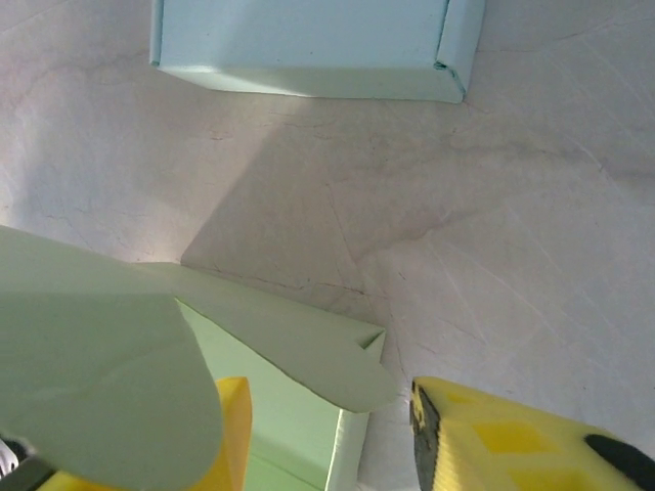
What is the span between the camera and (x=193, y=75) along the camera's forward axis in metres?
0.20

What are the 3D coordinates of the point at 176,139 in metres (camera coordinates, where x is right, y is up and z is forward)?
(-0.094, 0.069, 0.258)

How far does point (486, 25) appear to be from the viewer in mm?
167

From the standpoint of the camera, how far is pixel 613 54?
0.15 meters

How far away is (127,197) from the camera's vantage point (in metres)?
0.29

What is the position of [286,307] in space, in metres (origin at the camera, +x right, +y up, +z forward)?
(-0.020, -0.032, 0.214)

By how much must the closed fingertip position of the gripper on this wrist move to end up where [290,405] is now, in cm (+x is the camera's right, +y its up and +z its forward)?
(-2.0, -5.7, 14.0)

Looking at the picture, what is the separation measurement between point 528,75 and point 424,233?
0.08m

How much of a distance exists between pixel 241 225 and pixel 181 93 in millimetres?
94

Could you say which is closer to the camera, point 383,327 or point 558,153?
point 558,153

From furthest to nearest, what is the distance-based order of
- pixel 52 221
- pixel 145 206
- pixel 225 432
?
pixel 52 221 → pixel 145 206 → pixel 225 432

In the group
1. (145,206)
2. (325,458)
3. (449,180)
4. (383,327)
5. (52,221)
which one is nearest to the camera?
(449,180)

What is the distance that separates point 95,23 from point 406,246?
274mm

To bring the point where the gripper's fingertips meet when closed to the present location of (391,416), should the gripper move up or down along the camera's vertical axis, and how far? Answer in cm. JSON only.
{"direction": "down", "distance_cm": 5.2}

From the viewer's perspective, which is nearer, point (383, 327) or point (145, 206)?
point (383, 327)

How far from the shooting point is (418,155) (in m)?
0.19

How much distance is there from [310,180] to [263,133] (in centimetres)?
4.1

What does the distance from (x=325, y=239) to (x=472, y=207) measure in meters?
0.07

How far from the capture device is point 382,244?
0.650 feet

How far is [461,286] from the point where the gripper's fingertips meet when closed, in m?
0.11

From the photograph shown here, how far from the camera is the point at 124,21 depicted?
27.1 centimetres

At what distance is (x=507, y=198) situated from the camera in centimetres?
17.0

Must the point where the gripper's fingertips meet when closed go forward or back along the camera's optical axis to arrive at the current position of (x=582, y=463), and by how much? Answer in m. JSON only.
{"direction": "back", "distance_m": 0.036}

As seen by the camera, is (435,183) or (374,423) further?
(374,423)

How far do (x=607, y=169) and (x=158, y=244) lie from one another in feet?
0.84

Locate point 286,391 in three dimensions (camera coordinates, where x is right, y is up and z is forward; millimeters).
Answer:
(-21, -84, 233)

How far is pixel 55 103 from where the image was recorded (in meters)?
0.32
